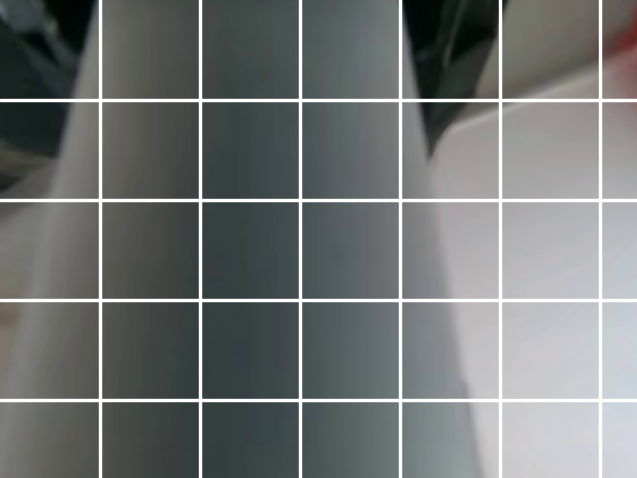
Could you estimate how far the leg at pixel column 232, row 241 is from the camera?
Close to 4.7 centimetres.
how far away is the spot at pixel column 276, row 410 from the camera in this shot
It's about 4.0 centimetres away.
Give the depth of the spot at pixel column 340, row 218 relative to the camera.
The spot at pixel column 340, row 218 sits about 5.0 centimetres away.
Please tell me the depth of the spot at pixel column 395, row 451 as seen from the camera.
The spot at pixel column 395, row 451 sits about 4.2 centimetres away.
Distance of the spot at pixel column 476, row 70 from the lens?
Its depth is about 6.9 centimetres.
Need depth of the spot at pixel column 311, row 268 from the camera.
The camera is 4.7 centimetres from the spot at pixel column 311, row 268.
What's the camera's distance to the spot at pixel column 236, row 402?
4.0 centimetres, roughly.
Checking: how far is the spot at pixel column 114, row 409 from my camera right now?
Approximately 4.1 centimetres.
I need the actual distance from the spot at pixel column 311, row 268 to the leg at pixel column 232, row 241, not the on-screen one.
0.9 centimetres or so.
